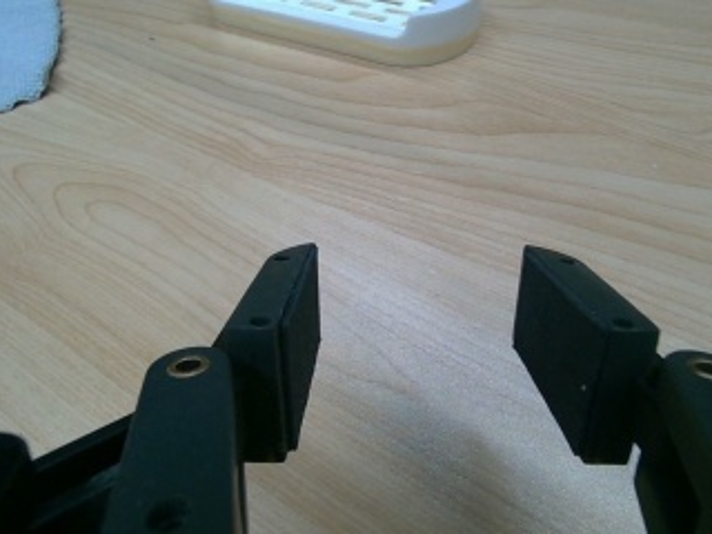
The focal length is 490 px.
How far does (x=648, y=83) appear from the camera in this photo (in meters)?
0.208

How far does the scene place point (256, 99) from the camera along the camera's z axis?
0.233m

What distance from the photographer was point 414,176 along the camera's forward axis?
0.616ft

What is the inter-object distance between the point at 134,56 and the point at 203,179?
0.399ft

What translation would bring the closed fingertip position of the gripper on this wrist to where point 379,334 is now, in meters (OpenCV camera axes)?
(-0.007, 0.014, 0.036)

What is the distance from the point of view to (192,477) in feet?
0.171

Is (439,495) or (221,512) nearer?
(221,512)

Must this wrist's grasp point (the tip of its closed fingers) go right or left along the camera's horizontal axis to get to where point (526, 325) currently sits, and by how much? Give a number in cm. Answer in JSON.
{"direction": "right", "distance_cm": 2.1}

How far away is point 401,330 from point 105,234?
12.1 centimetres

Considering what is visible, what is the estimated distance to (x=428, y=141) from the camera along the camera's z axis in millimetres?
200

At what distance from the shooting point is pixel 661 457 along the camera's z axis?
2.50 inches

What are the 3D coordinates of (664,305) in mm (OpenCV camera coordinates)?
(94, 12, 142)

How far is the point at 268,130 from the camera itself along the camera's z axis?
21.6cm

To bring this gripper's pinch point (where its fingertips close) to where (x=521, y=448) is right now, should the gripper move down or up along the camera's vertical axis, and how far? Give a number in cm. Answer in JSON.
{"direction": "down", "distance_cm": 4.1}

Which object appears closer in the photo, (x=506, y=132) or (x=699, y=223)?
(x=699, y=223)

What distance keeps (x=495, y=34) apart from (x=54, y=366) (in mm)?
242

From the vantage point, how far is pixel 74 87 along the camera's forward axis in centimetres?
25.8

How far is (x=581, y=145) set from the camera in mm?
188

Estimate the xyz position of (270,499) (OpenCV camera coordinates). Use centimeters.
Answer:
(-2.2, 5.9, 12.3)

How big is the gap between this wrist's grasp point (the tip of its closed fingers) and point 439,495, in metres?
0.051

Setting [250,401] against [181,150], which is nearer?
[250,401]

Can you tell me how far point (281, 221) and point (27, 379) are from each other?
94 millimetres

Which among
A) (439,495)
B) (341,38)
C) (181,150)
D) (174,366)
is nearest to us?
(174,366)

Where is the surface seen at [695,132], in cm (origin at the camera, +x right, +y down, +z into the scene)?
(13.6, -5.4, 18.5)

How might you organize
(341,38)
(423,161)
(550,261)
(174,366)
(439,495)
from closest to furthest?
(174,366)
(550,261)
(439,495)
(423,161)
(341,38)

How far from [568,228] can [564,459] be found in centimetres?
7.9

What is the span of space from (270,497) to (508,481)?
0.060m
